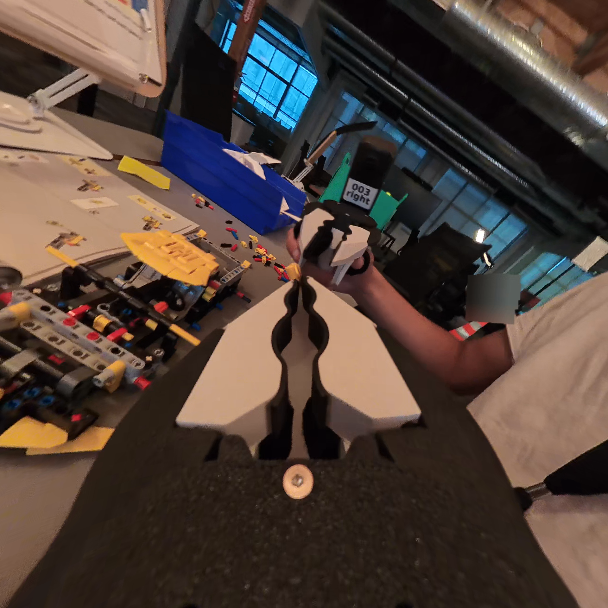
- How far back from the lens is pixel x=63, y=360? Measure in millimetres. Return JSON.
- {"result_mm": 153}
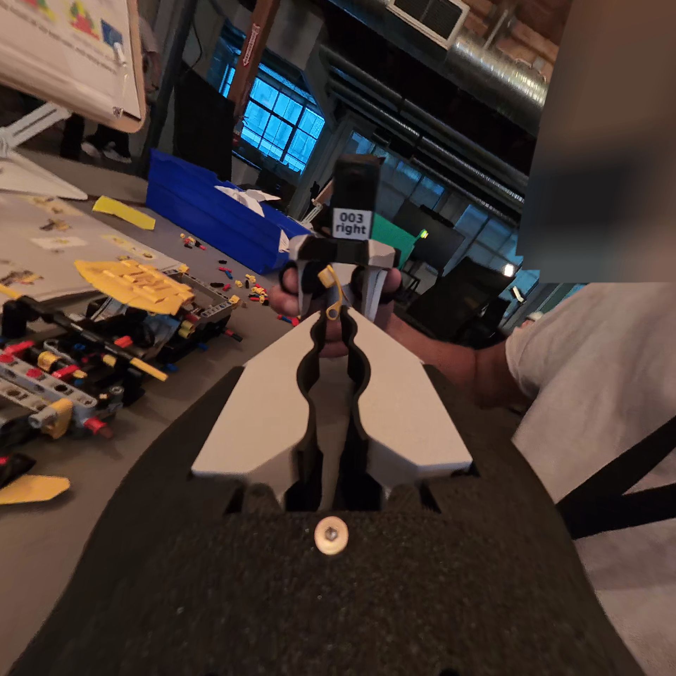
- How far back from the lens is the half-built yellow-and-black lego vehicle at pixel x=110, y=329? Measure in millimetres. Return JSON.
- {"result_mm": 198}
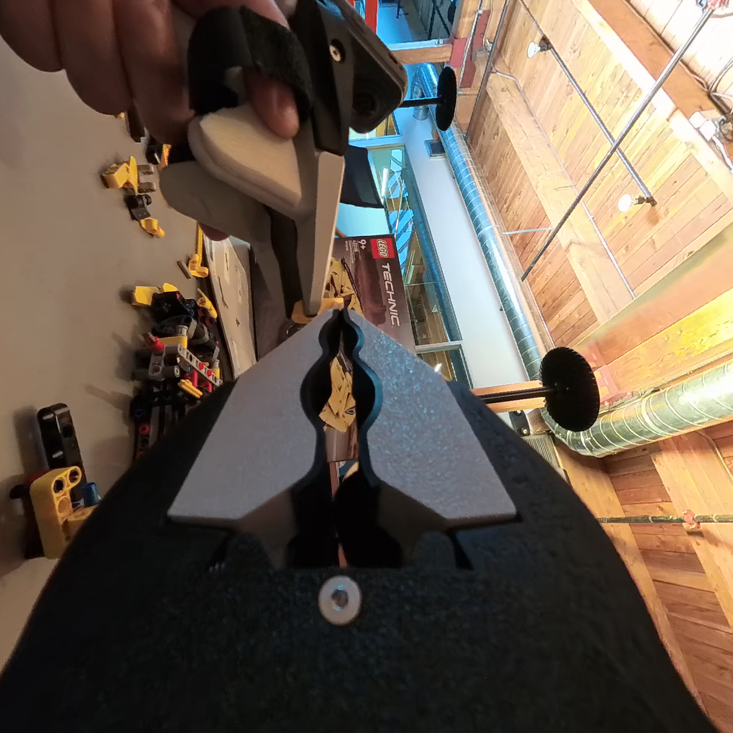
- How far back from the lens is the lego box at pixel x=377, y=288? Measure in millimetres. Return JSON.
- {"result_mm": 625}
